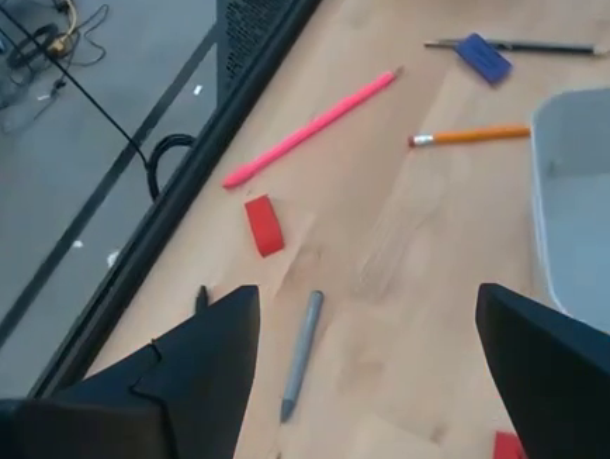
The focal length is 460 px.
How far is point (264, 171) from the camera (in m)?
0.39
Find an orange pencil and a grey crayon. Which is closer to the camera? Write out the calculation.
Orange pencil: at (470, 138), depth ≈ 34.7 cm
Grey crayon: at (297, 352), depth ≈ 30.5 cm
Depths: 30.5 < 34.7
Answer: grey crayon
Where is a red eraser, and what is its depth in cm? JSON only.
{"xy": [263, 225], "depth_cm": 35.5}
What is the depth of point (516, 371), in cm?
8.9
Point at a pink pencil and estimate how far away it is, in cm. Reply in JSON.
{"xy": [311, 126], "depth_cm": 38.9}
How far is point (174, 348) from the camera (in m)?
0.07
